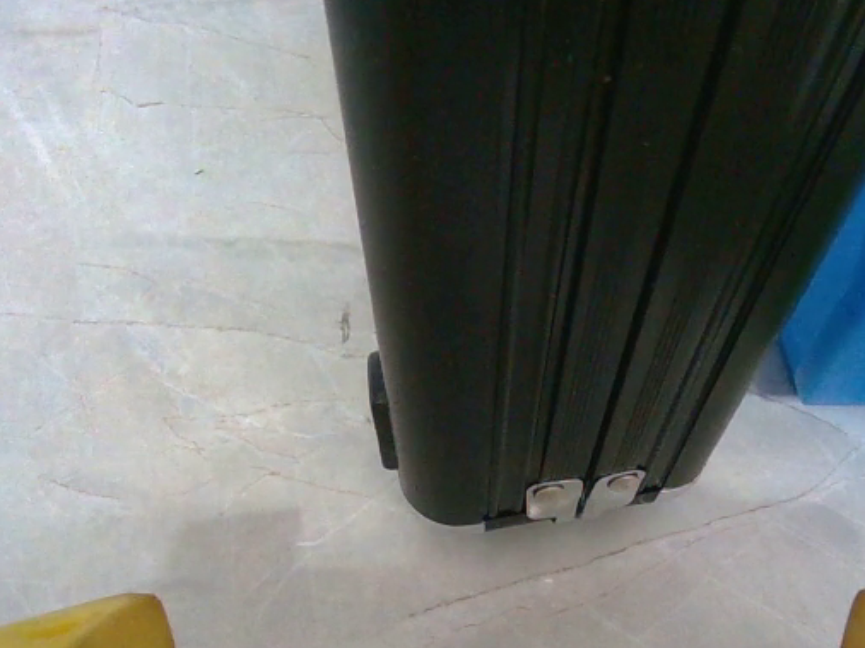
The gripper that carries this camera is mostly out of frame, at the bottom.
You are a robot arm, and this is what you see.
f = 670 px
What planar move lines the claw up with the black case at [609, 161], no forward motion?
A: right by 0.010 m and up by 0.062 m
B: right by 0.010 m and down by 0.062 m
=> A
